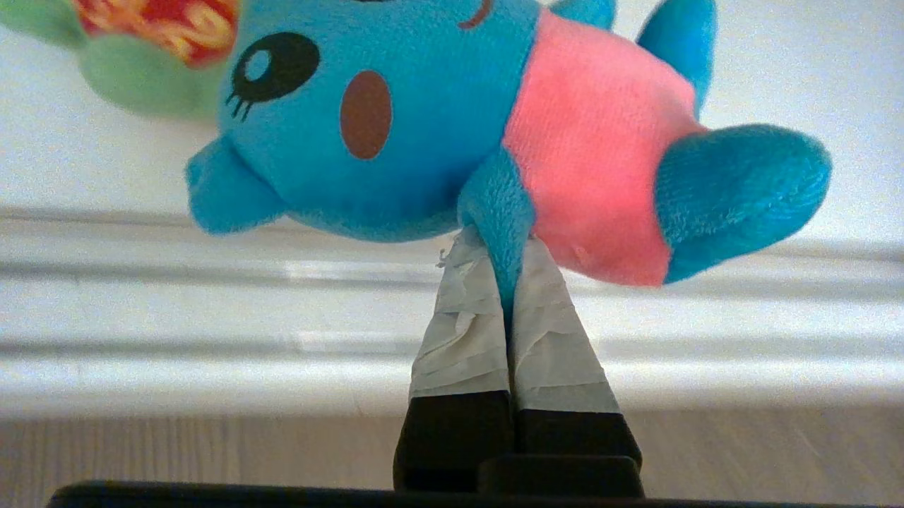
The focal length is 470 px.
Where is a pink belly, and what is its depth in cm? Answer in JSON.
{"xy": [604, 106], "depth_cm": 11.5}
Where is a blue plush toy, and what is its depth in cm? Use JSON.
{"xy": [428, 117], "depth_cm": 11.5}
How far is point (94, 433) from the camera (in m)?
0.313
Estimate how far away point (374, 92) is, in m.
0.115
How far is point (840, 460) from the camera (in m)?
0.405
